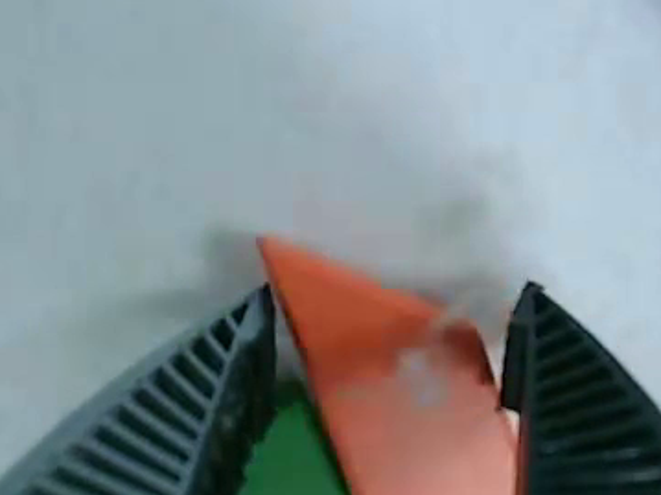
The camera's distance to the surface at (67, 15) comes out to 109 millimetres.
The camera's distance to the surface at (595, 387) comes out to 99 millimetres.
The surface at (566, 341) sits 106 millimetres from the camera.
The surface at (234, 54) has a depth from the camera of 112 millimetres.
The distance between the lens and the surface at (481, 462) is 123 millimetres.
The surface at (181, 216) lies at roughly 117 millimetres from the camera.
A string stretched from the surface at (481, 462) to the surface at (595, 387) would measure 30 millimetres.
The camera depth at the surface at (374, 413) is 119 millimetres.
